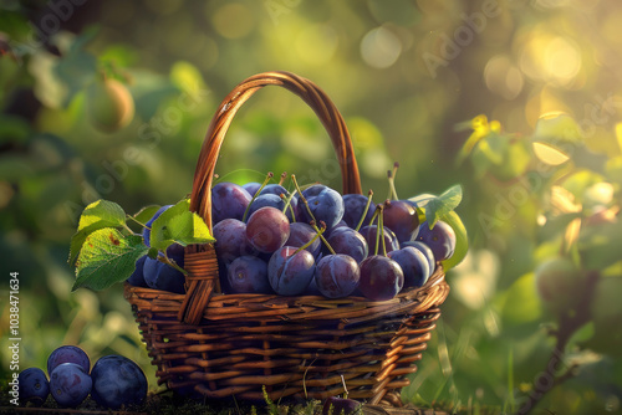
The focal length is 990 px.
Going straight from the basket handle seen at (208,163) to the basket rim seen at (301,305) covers 14 centimetres.
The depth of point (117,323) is 118 centimetres.
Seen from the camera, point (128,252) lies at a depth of 82 centimetres.
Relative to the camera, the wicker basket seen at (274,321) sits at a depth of 80 centimetres.
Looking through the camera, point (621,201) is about 91 centimetres away.
